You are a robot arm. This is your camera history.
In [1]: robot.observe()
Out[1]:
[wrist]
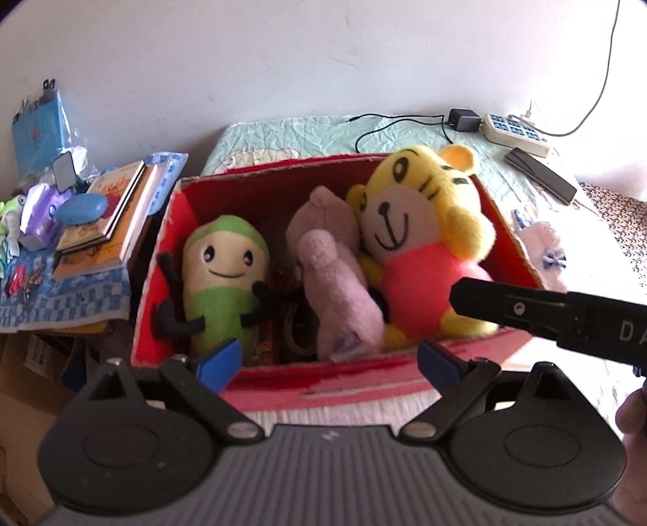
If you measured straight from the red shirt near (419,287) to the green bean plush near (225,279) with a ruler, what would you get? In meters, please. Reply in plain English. My estimate is 0.135 m.
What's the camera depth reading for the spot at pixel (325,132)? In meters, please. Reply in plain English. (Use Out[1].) The spot at pixel (325,132) sits about 0.531 m away.
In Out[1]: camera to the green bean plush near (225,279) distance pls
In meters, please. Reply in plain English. I'd say 0.209 m.
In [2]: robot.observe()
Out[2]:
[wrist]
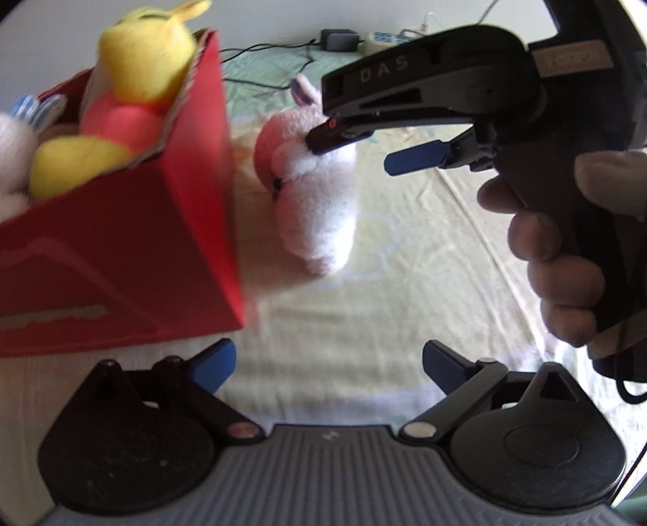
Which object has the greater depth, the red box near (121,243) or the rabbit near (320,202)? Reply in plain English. The rabbit.
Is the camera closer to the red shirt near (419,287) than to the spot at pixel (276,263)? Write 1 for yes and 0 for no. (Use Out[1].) 1
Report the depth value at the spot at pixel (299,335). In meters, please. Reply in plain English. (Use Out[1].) The depth is 0.259 m.
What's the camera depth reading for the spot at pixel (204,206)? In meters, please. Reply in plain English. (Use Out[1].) Estimated at 0.273 m.
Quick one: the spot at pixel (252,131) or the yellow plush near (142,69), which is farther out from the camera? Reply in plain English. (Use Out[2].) The spot at pixel (252,131) is more distant.
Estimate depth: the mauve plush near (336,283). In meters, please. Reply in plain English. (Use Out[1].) The depth is 0.181 m.
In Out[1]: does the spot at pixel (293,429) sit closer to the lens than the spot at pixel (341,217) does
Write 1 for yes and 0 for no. 1
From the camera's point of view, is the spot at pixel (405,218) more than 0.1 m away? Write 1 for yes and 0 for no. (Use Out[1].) 1
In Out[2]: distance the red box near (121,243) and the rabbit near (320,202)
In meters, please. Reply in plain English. It comes to 0.101 m.
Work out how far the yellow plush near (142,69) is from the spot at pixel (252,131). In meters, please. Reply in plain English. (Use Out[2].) That's roughly 0.199 m.
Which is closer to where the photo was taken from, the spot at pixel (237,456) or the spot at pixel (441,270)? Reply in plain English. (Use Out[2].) The closer one is the spot at pixel (237,456).
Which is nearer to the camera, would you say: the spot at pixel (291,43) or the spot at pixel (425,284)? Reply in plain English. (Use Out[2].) The spot at pixel (425,284) is nearer the lens.
